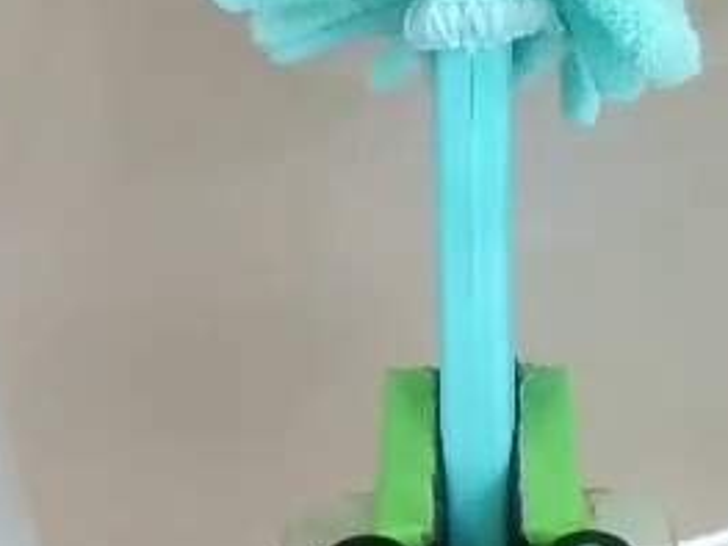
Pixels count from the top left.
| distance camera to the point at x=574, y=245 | 566 mm. |
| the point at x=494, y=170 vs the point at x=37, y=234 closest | The point at x=494, y=170. |
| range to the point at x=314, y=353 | 562 mm. |
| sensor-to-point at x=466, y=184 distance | 129 mm. |
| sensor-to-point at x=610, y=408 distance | 577 mm. |
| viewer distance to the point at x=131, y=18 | 538 mm. |
